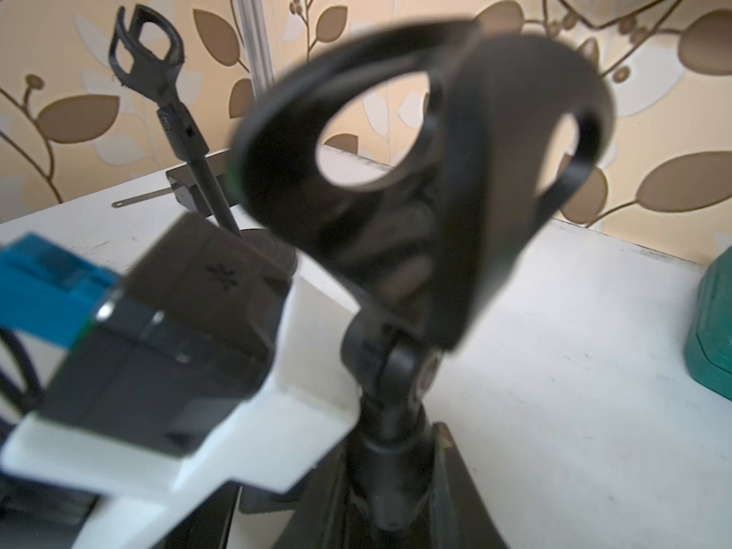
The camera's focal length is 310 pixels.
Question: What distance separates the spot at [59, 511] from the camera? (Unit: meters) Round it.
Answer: approximately 0.09 meters

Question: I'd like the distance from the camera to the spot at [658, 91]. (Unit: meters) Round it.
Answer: approximately 0.34 meters

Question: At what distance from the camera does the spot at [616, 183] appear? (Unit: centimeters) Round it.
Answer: approximately 40 centimeters

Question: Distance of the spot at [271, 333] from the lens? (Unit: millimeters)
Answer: approximately 62 millimeters

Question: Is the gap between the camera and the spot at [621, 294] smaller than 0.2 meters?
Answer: no

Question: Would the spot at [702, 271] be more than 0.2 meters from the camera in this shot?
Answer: yes

